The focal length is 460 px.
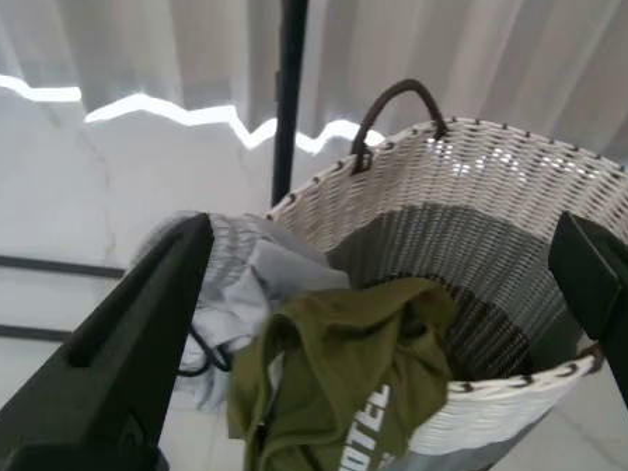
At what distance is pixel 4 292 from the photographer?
84.7 centimetres

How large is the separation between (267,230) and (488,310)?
0.53 metres

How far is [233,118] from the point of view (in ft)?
4.08

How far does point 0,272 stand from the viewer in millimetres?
874

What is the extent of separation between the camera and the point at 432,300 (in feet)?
1.04

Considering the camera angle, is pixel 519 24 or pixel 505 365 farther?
pixel 519 24

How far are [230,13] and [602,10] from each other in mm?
850

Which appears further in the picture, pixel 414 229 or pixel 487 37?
pixel 487 37

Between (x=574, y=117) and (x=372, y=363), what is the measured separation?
46.16 inches

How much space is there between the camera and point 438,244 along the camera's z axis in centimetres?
71.3

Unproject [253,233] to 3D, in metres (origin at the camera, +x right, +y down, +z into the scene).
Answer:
(-0.045, -0.002, 0.344)

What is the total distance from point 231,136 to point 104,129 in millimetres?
320

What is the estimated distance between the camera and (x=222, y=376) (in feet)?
1.18

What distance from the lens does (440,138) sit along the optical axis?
569mm

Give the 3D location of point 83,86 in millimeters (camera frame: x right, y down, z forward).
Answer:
(-586, -381, 1192)

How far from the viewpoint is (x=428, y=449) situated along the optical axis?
0.39 m

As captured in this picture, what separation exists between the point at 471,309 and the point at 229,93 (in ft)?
2.76

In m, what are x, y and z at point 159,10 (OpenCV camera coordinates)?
(-0.359, -0.525, 1.077)

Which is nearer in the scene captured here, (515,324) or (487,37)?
(515,324)

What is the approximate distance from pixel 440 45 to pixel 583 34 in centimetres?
33.4

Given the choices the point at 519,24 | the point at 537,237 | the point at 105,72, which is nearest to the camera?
the point at 537,237

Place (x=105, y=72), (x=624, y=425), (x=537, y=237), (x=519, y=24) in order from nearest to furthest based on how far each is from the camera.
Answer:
1. (x=537, y=237)
2. (x=624, y=425)
3. (x=519, y=24)
4. (x=105, y=72)

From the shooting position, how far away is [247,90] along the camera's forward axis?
3.803ft
